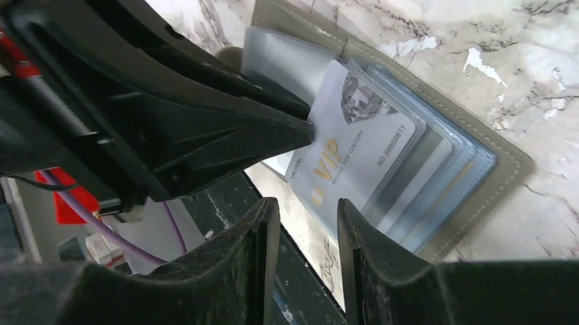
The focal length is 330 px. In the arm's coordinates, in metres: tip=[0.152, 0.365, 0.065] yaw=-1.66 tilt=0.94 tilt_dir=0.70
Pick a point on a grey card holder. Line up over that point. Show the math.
Grey card holder: at (279, 17)
Spot straight below the gripper: (356, 184)
Error right in the picture ≈ -0.066 m
Error up in the picture ≈ 0.090 m
Picture right, in the arm's axes = (cos(yaw), sin(yaw)) = (cos(-1.66), sin(-1.66)) = (-0.089, -0.996)
Picture up, in the arm's axes = (-sin(yaw), cos(yaw)) = (0.996, -0.089)
Move = error right × picture right + error up × picture up = -0.066 × (-0.089, -0.996) + 0.090 × (0.996, -0.089) = (0.096, 0.058) m
Goal = tip + move = (0.152, 0.365) + (0.096, 0.058) = (0.248, 0.423) m
Distance to move = √(0.096² + 0.058²) = 0.112 m
Lined up before moving (within 0.02 m)? 0.112 ≥ 0.02, so no
